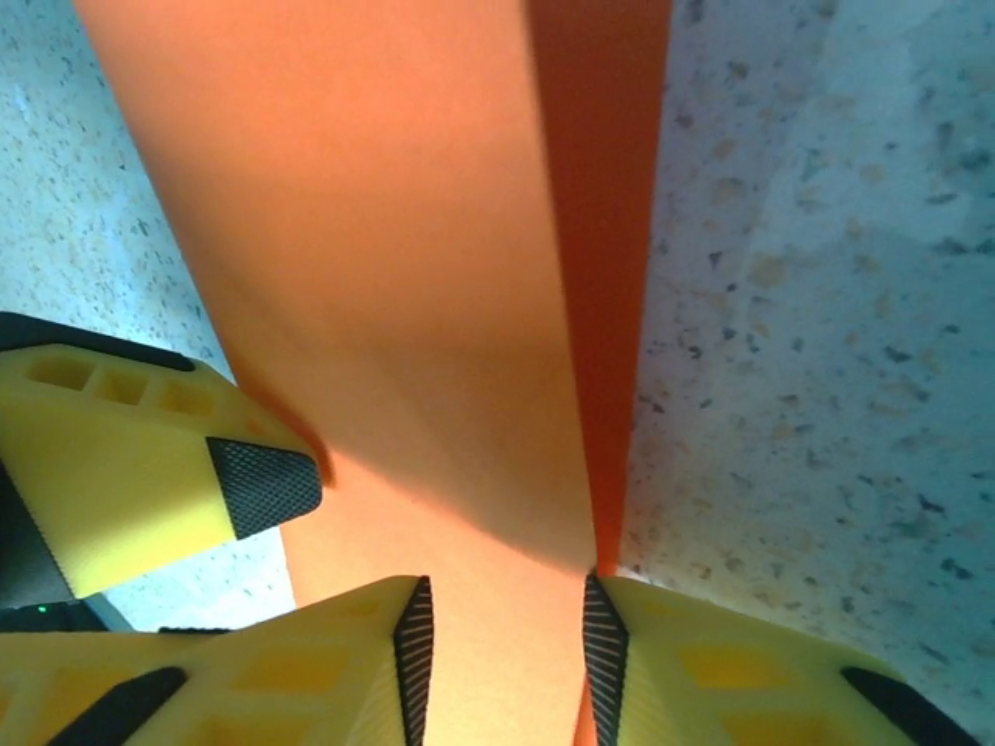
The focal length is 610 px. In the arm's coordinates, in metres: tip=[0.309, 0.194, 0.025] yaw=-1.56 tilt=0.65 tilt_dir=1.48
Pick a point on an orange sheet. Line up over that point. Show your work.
Orange sheet: at (401, 187)
Going straight down, the gripper lands at: (559, 555)
Gap right in the image ~ -0.024 m
Gap up in the image ~ 0.060 m
Image right, in the arm's axes = (cos(yaw), sin(yaw)) = (cos(-1.56), sin(-1.56)) = (0.011, -1.000)
Image up, in the arm's axes = (-sin(yaw), cos(yaw)) = (1.000, 0.011)
Move = gap right * image right + gap up * image up = -0.024 * (0.011, -1.000) + 0.060 * (1.000, 0.011) = (0.060, 0.025) m
New position = tip + move = (0.309, 0.194) + (0.060, 0.025) = (0.369, 0.219) m
Distance to move = sqrt(0.060**2 + 0.025**2) = 0.065 m
Lined up already (within 0.02 m)? 0.065 >= 0.02, so no
